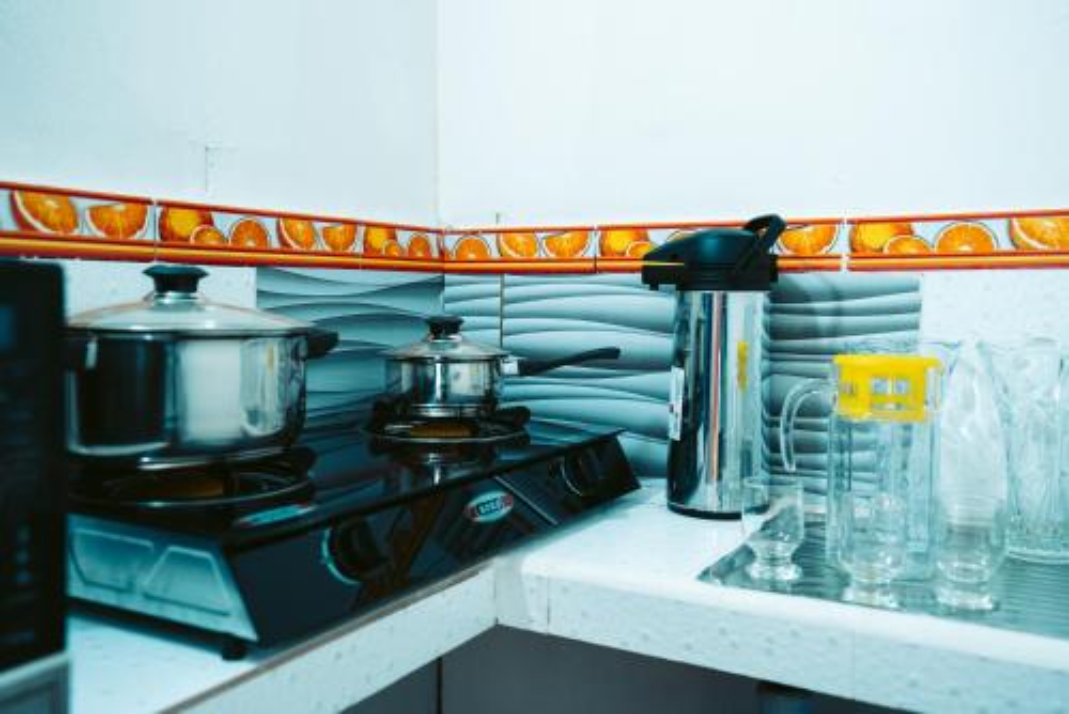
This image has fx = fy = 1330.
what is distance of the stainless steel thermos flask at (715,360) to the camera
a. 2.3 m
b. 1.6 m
b
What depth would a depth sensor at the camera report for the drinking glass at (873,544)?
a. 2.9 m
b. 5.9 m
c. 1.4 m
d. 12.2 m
c
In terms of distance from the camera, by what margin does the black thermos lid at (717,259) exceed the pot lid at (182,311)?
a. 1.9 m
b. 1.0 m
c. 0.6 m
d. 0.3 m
d
